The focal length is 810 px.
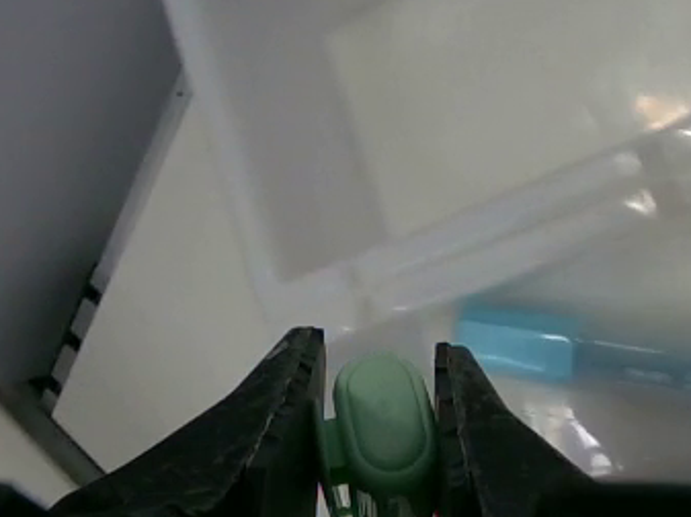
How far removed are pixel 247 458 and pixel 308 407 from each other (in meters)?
0.03

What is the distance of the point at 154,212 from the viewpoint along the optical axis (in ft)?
1.23

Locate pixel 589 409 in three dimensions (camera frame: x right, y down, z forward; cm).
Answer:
(8.4, 5.2, 27.1)

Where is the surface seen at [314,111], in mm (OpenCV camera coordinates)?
(-11, -53, 296)

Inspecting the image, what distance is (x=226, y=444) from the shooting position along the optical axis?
3.71 inches

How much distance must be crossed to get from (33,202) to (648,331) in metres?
0.28

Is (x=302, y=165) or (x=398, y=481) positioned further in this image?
(x=302, y=165)

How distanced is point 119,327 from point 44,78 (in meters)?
0.12

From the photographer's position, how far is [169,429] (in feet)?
1.23

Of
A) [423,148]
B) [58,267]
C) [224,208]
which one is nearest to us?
[423,148]

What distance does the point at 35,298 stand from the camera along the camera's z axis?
424mm

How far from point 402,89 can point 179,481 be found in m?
0.24

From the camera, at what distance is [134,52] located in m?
0.38

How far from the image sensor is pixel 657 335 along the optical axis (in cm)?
25.8

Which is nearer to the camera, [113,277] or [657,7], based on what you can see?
[657,7]

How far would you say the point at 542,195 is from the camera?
0.652 feet

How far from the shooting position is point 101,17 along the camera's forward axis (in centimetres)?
35.6

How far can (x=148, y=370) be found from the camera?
38.0 cm

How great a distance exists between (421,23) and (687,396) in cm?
16.2

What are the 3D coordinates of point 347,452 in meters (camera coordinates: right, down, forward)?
(0.001, 0.032, 0.133)

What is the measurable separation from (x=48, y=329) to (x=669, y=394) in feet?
1.06

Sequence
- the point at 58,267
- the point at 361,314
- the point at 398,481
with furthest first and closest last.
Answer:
1. the point at 58,267
2. the point at 361,314
3. the point at 398,481

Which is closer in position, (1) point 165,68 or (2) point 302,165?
(2) point 302,165
